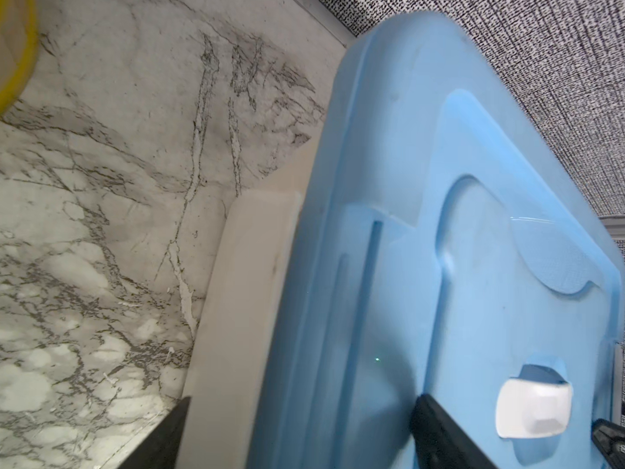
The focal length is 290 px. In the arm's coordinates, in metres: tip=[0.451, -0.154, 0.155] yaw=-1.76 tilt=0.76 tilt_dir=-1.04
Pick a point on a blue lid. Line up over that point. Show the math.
Blue lid: at (454, 277)
Where the gripper would land: (301, 415)
Error right in the picture ≈ 0.048 m
Error up in the picture ≈ 0.041 m
Picture right, in the arm's axes = (cos(yaw), sin(yaw)) = (cos(-1.76), sin(-1.76)) = (-0.188, -0.982)
Picture up, in the arm's axes = (-sin(yaw), cos(yaw)) = (0.982, -0.188)
Move = error right × picture right + error up × picture up = 0.048 × (-0.188, -0.982) + 0.041 × (0.982, -0.188) = (0.031, -0.055) m
Target = tip + move = (0.451, -0.154) + (0.031, -0.055) = (0.482, -0.209) m
Length of the move = √(0.031² + (-0.055)²) = 0.063 m
Lined up before moving (within 0.02 m)? 0.063 ≥ 0.02, so no
